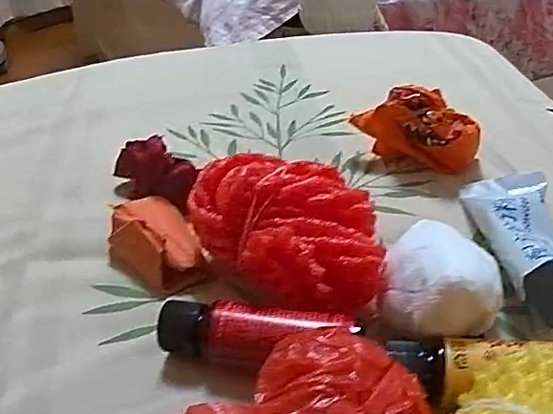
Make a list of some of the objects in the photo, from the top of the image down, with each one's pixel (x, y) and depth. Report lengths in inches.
- crumpled orange wrapper: [414, 122], 11.1 in
- red plastic bag: [296, 232], 8.1 in
- crumpled orange wrapper: [150, 238], 9.1 in
- white crumpled ball: [439, 282], 7.2 in
- red bottle: [235, 333], 7.6 in

